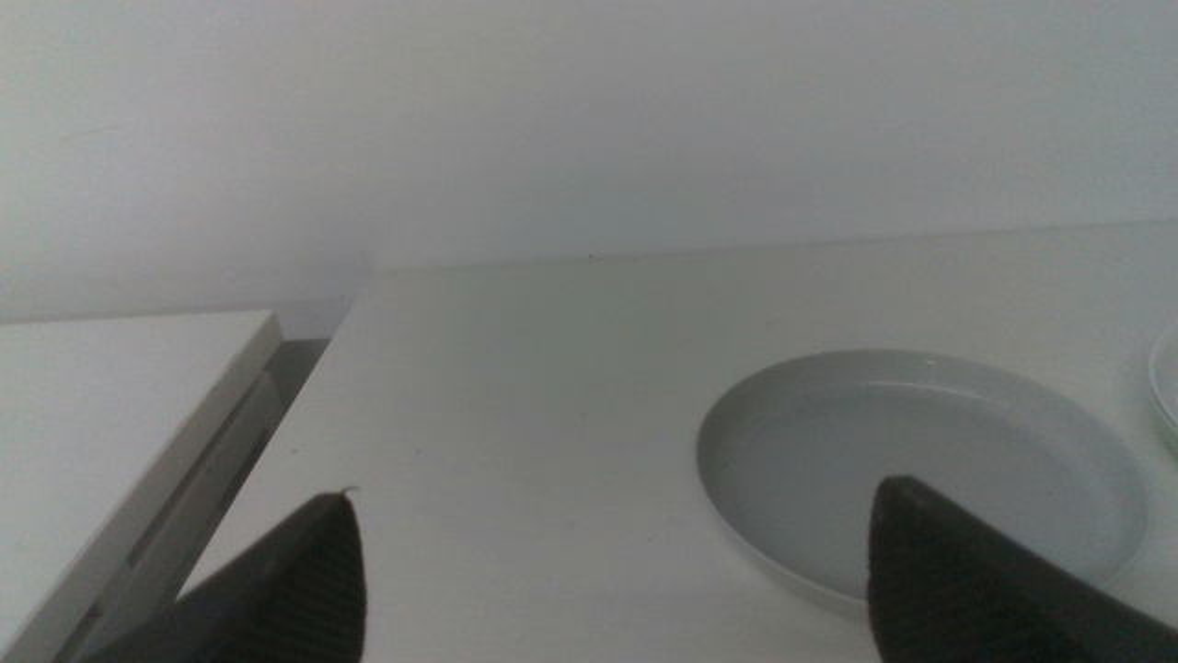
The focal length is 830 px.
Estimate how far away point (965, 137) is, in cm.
59.1
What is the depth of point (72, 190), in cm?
62.2
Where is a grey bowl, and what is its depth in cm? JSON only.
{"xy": [921, 461], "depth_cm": 38.6}
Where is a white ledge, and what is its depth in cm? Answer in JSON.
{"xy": [111, 424], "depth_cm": 47.9}
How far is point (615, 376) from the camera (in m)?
0.480
